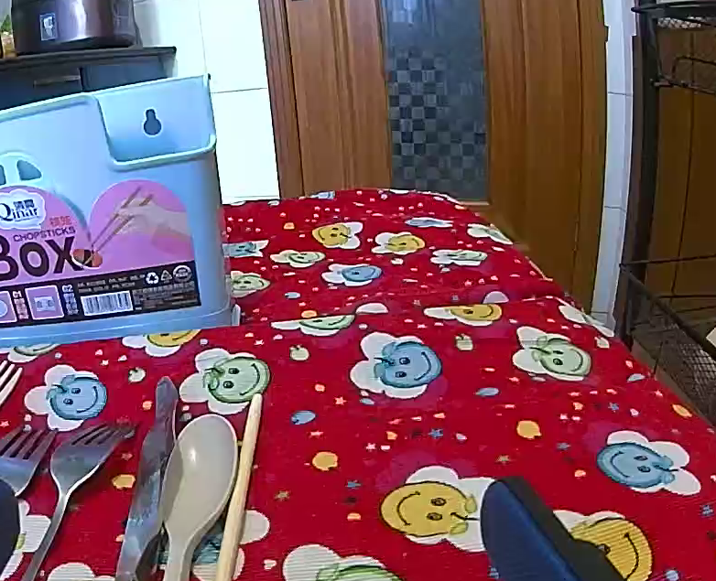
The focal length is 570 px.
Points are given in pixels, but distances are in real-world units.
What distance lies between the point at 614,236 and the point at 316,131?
0.836 m

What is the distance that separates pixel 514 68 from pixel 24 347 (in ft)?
4.353

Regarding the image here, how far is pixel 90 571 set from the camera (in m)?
0.141

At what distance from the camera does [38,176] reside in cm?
23.2

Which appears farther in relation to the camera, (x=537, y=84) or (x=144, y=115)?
(x=537, y=84)

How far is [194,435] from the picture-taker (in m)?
0.191

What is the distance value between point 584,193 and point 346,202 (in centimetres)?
109.2

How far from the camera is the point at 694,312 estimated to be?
2.849ft

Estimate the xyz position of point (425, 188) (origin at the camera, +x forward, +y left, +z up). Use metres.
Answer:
(1.465, -0.182, 0.269)

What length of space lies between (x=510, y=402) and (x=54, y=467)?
17.4 cm

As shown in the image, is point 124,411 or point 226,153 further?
point 226,153

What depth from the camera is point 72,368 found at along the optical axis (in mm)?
241

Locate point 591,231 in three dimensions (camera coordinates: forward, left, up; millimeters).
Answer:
(1415, -634, 160)

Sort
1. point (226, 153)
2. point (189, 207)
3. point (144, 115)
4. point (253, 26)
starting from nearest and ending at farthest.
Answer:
point (189, 207)
point (144, 115)
point (253, 26)
point (226, 153)

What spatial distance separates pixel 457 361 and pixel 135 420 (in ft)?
0.466

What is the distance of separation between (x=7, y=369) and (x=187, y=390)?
96 mm

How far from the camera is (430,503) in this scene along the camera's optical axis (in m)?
0.166

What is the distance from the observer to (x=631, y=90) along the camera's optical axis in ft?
4.094

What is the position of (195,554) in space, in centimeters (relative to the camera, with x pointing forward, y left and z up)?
(14.8, 4.6, -7.9)

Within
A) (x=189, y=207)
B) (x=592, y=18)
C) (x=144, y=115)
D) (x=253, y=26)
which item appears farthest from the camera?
(x=253, y=26)

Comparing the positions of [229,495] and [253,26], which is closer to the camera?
[229,495]

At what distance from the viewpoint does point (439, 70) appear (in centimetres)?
134.0

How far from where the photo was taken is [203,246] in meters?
0.269
